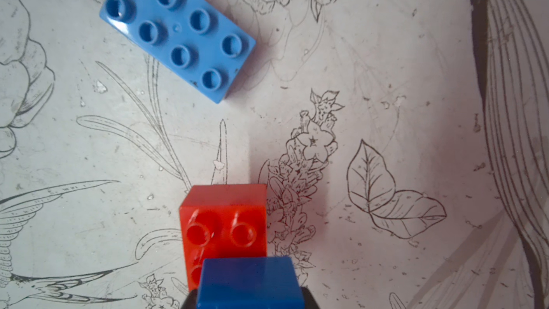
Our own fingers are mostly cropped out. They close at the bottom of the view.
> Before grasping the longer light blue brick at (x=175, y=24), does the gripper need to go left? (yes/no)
yes
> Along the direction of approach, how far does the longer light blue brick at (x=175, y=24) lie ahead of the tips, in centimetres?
6.3
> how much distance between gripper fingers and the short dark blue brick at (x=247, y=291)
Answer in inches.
0.7
